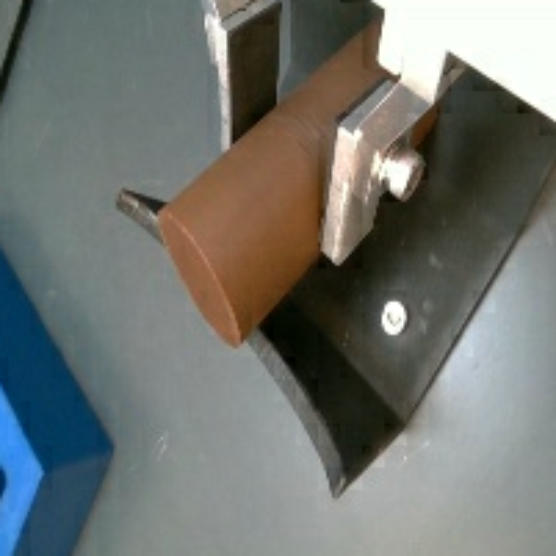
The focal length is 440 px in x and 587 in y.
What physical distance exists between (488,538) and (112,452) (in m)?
0.216

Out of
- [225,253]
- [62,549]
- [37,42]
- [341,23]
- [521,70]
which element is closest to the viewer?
[521,70]

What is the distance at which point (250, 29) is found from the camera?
0.130 meters

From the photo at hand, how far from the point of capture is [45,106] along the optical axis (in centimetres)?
33.0

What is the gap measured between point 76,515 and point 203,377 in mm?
120

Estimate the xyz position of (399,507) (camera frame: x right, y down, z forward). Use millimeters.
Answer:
(53, 75, 189)

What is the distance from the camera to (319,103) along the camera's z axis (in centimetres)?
14.6

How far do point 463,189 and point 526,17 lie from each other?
117mm

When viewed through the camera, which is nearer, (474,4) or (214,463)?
(474,4)

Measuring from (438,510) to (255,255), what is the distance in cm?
12.1

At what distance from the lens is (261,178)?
0.431 ft

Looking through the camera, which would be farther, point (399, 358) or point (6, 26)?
point (6, 26)

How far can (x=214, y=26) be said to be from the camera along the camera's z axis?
128mm

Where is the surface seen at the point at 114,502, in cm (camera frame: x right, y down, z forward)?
(-10.5, 10.8, 27.5)

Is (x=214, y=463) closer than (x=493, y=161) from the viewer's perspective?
No

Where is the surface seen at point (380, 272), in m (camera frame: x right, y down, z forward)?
(0.044, -0.002, 0.189)

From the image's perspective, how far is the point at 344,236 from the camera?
0.420 feet

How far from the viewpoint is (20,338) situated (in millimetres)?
294

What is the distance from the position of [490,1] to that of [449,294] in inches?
4.81

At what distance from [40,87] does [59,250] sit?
4.10 inches

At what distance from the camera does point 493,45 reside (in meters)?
0.067

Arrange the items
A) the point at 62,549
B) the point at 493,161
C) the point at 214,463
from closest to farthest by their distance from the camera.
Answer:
the point at 493,161
the point at 214,463
the point at 62,549

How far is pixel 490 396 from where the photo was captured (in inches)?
6.82
